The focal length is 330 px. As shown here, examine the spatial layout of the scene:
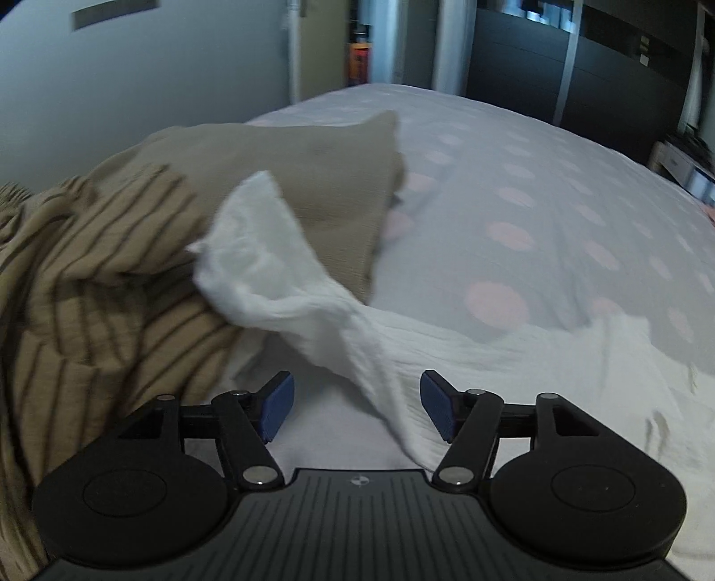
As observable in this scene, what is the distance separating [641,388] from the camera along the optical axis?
0.792 feet

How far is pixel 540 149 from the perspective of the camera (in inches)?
28.86

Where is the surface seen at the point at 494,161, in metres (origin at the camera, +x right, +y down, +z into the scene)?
(0.273, -0.281, 0.614)

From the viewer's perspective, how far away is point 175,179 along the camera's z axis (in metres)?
0.14

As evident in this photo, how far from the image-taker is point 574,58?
1.33 m

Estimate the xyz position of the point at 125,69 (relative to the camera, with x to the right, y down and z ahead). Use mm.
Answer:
(-961, -925, 862)

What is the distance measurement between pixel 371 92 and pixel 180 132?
81.3cm

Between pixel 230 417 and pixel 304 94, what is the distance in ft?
7.03

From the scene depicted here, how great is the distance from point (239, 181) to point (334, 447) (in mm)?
276

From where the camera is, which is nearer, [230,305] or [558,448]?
[558,448]

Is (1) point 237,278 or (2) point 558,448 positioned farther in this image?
(1) point 237,278

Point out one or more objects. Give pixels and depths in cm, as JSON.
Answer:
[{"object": "tan striped garment", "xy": [90, 291], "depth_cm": 8.9}]

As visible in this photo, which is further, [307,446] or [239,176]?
[239,176]

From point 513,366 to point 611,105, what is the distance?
219.4 cm

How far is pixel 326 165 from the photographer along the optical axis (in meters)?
0.34

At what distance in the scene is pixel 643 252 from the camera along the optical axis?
0.44 meters

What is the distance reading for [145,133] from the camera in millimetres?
1105

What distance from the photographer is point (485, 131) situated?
2.541 feet
